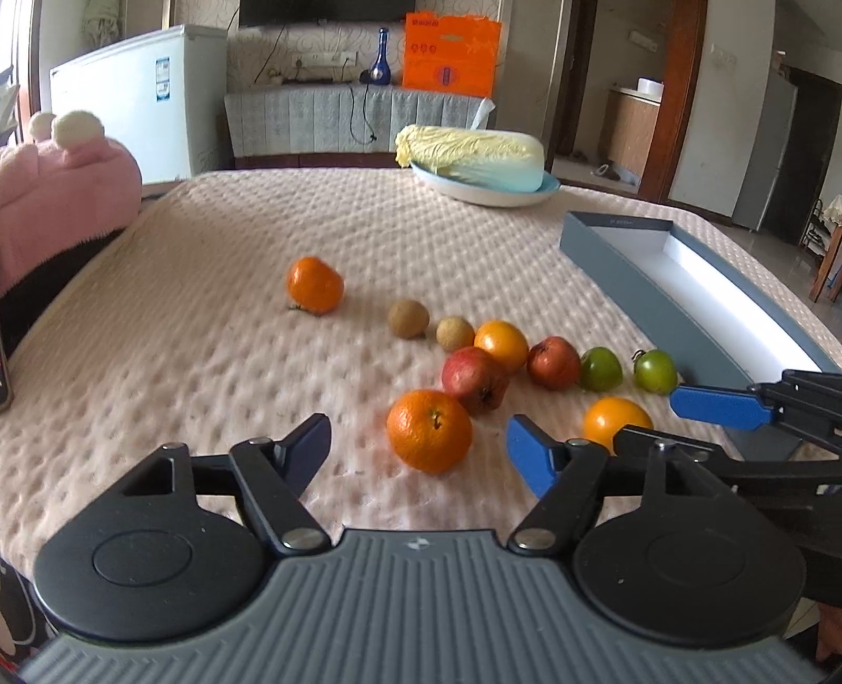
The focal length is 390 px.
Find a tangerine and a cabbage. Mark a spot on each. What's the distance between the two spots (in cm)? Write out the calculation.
Tangerine: at (428, 426), depth ≈ 16.4 cm
Cabbage: at (498, 160), depth ≈ 45.4 cm
Gap in the image plane ≈ 27.1 cm
Depth gap = 45.4 - 16.4 = 29.0 cm
Distance = sqrt(gap in the image plane^2 + depth gap^2) = sqrt(27.1^2 + 29.0^2) = 39.7 cm
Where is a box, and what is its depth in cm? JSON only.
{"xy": [448, 53], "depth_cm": 139.1}
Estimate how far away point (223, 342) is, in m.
0.231
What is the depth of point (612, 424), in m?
0.176
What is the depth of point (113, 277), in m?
0.275
